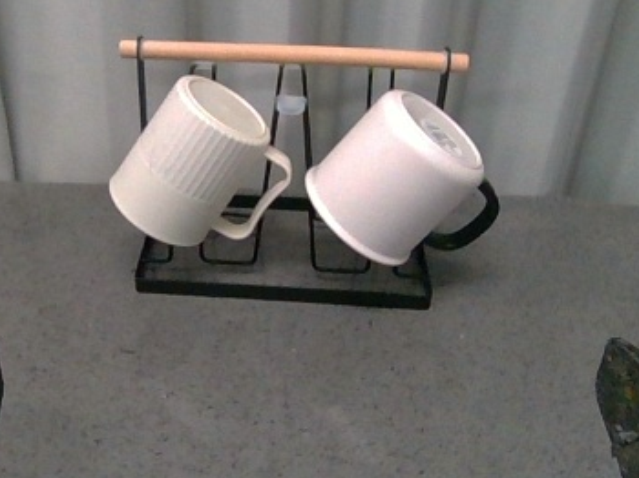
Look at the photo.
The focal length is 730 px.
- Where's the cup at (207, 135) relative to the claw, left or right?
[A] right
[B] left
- B
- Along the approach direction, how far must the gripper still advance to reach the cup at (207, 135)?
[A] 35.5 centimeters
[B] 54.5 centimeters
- A
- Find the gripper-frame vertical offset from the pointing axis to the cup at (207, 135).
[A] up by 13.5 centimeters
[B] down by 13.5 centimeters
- B
